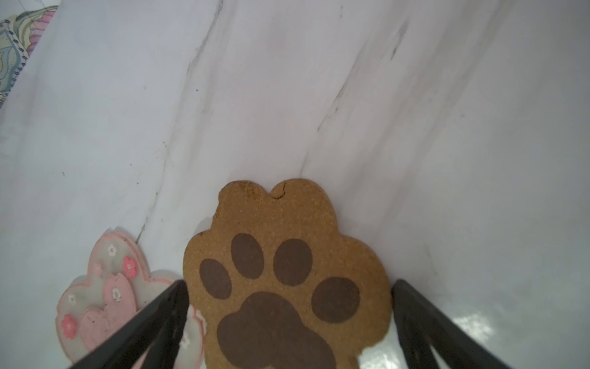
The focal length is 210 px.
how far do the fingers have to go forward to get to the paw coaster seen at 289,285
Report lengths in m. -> 0.011m
